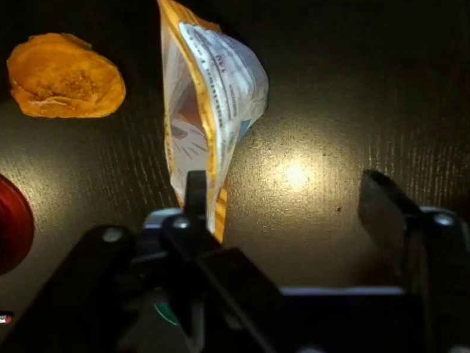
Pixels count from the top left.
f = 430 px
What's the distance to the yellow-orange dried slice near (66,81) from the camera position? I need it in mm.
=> about 376 mm
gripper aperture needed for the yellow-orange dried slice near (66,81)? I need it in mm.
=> about 96 mm
